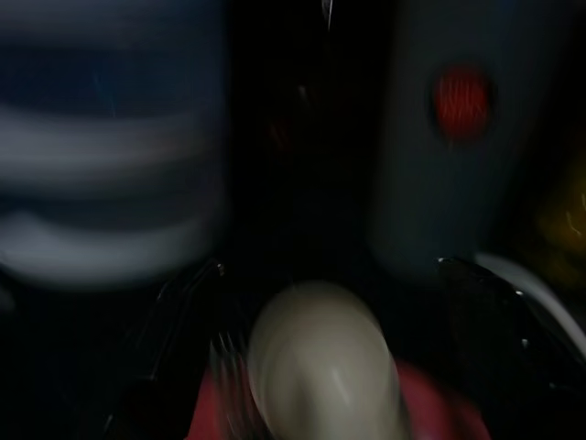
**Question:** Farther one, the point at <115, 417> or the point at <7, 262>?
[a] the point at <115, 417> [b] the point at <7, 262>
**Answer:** [b] the point at <7, 262>

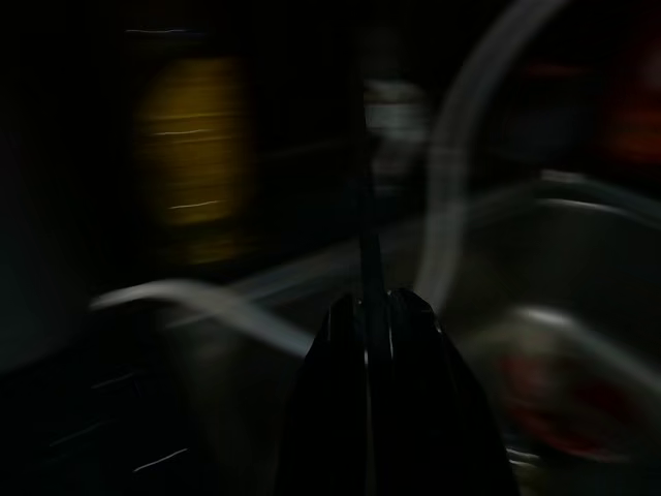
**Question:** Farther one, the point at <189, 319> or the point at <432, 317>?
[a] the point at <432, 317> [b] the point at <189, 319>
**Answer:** [b] the point at <189, 319>

